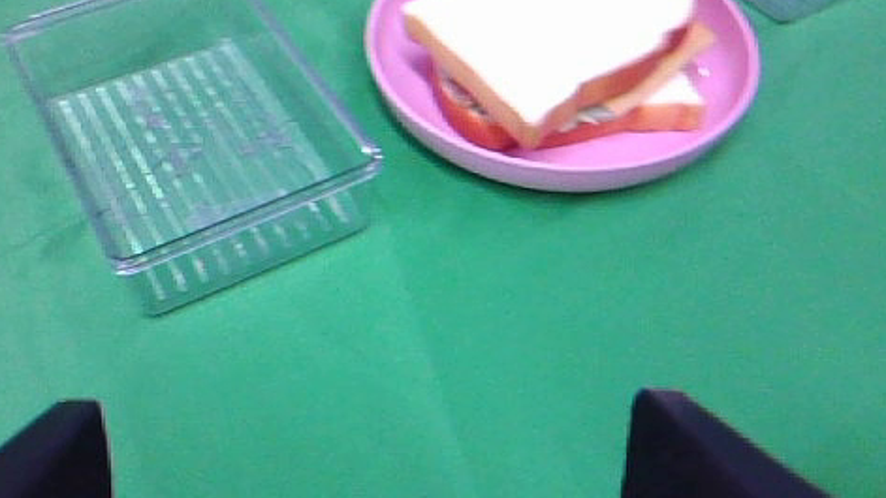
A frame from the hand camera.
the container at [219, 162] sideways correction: 0.072 m to the left
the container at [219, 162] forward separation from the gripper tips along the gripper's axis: 0.376 m
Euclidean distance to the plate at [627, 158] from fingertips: 0.393 m
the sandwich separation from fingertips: 0.392 m
